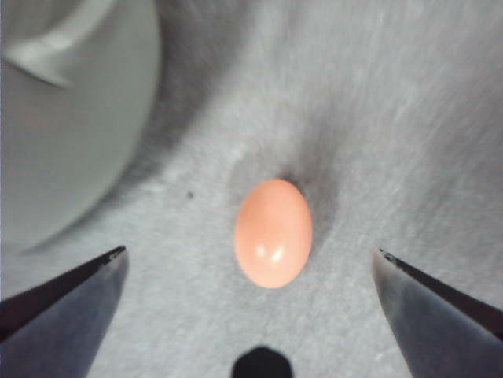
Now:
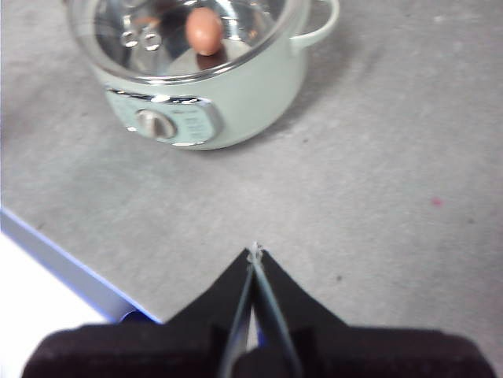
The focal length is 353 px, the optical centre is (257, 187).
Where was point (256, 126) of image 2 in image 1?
[74, 209]
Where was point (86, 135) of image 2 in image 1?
out of view
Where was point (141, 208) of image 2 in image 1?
out of view
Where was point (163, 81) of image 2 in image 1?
out of view
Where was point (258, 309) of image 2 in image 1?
on the gripper
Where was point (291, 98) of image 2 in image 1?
[135, 134]
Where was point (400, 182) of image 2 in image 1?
[367, 264]
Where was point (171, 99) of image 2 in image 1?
out of view
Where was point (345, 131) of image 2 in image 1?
[260, 167]
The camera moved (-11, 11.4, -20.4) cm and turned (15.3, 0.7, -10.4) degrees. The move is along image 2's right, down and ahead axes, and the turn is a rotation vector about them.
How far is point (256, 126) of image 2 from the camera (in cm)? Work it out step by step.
In image 1: (74, 209)
Lens distortion: small
With the camera's turn undone = (74, 209) rotated by (-15.3, -0.7, 10.4) degrees = (51, 271)
Disparity in x = 51 - 256 = -205 px
Pixels from centre = 51 - 257 = -206 px
Depth = (focal length * move right - pixels from centre * move ahead) / disparity = (353 * (-11) - (-206) * (-20.4)) / (-205) = (-3883 - 4202.4) / (-205) = -8085.4 / (-205) = 39.4 cm
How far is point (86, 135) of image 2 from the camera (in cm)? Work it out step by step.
In image 1: out of view, so can't triangulate
Estimated depth ≈ 46.7 cm
